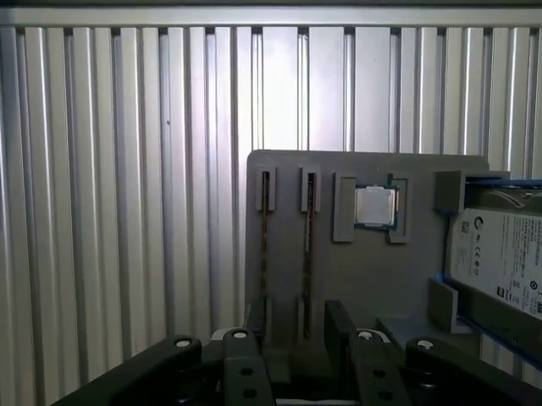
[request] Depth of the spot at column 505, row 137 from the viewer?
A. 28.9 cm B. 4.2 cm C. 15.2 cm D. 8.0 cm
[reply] A
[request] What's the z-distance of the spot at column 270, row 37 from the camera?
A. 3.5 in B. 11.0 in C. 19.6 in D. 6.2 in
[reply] B
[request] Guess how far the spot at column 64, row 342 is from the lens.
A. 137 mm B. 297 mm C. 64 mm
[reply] B
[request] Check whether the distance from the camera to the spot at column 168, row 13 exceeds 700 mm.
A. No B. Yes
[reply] A
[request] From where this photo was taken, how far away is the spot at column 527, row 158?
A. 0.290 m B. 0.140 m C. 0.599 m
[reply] A
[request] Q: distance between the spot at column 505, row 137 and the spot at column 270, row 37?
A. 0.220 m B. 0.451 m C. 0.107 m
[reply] A
